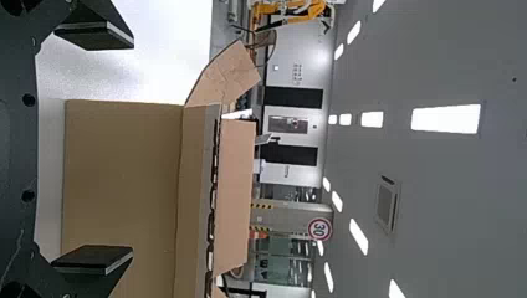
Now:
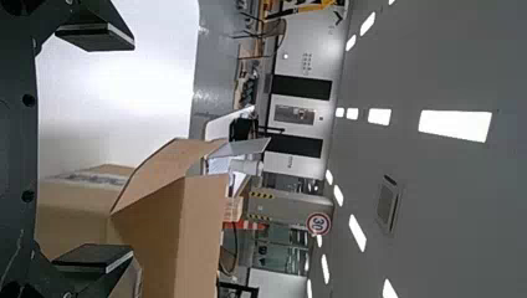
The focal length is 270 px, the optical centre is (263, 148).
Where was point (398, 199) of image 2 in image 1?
[397, 198]
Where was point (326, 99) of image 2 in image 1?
[318, 108]
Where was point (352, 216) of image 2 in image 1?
[352, 220]
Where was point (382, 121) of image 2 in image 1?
[375, 123]
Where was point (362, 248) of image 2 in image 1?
[364, 252]
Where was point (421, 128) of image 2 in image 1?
[414, 126]
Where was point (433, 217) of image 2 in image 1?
[433, 212]
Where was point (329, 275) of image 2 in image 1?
[334, 282]
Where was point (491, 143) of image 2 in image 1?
[482, 135]
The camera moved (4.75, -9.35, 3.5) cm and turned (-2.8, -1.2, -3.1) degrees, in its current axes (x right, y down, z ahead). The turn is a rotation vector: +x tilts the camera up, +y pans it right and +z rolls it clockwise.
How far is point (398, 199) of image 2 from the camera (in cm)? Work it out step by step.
Same point in image 1: (397, 198)
Lens distortion: small
With the camera's turn undone = (397, 198) rotated by (2.8, 1.2, 3.1) degrees = (400, 192)
Parallax in y = 192 − 199 = -7 px, too small to triangulate
Estimated depth ≈ 391.1 cm
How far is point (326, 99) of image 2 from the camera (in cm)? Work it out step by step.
Same point in image 1: (318, 108)
Lens distortion: small
With the camera's turn undone = (318, 108) rotated by (2.8, 1.2, 3.1) degrees = (327, 97)
Parallax in y = 97 − 99 = -2 px, too small to triangulate
Estimated depth ≈ 1058.9 cm
